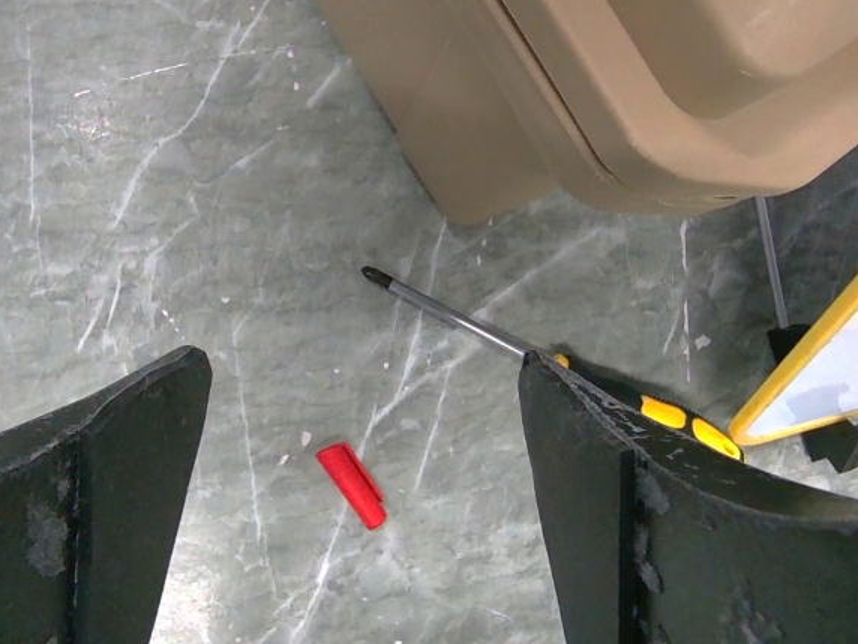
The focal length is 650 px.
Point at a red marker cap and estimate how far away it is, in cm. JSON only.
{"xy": [339, 460], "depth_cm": 28.5}
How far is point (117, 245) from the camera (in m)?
0.284
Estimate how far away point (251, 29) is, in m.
0.302
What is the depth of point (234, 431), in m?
0.287
